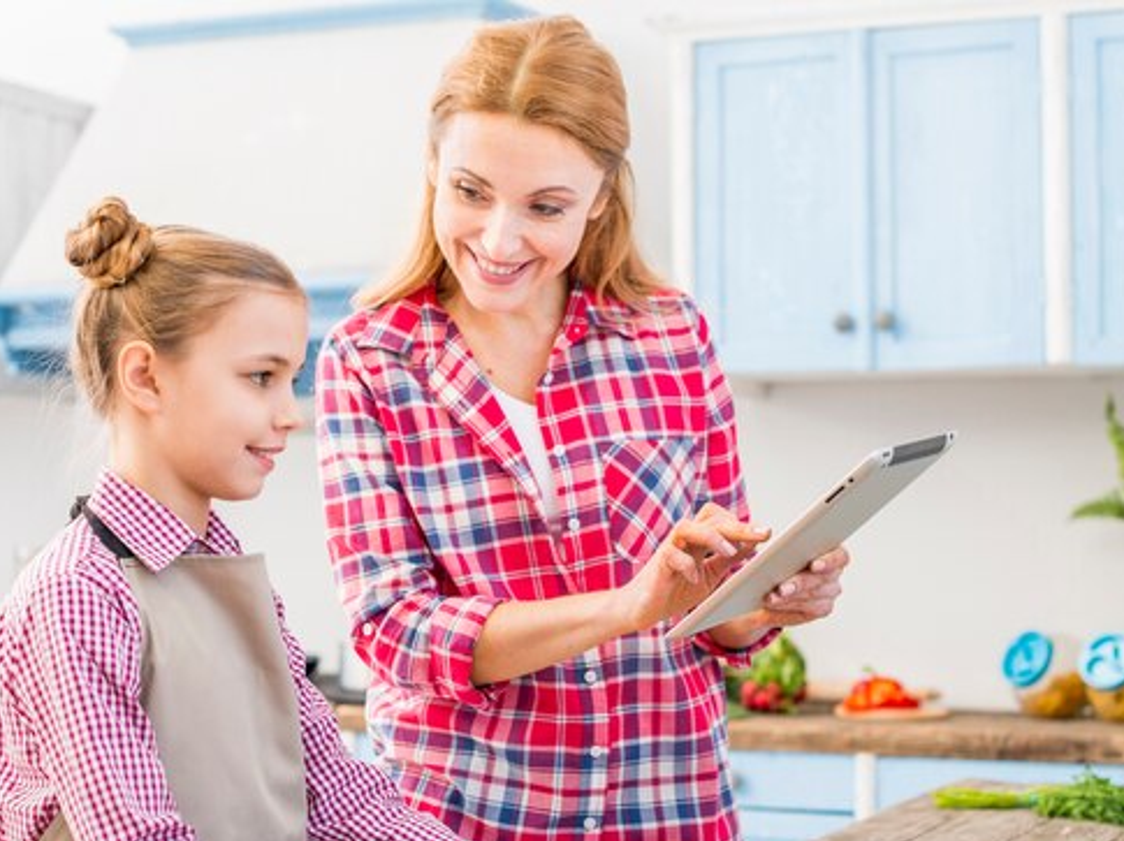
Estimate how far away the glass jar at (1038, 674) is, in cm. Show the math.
Edge pixels: (1041, 630), (1041, 718)
Actual size ~ 16.8 cm
Apparent size = 718 - 630 = 88 px
Focal length ~ 2070 px
Distance from the camera = focal length * actual size / apparent size = 2070 * 16.8 / 88 = 395.2 cm
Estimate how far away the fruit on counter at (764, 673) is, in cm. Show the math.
Edge pixels: (736, 705), (804, 656)
Actual size ~ 16.3 cm
Apparent size = sqrt((804 - 736)**2 + (705 - 656)**2) = 84 px
Distance from the camera = focal length * actual size / apparent size = 2070 * 16.3 / 84 = 401.7 cm
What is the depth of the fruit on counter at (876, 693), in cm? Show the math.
Edge pixels: (840, 705), (921, 699)
Actual size ~ 15.5 cm
Apparent size = sqrt((921 - 840)**2 + (705 - 699)**2) = 81 px
Distance from the camera = focal length * actual size / apparent size = 2070 * 15.5 / 81 = 396.1 cm
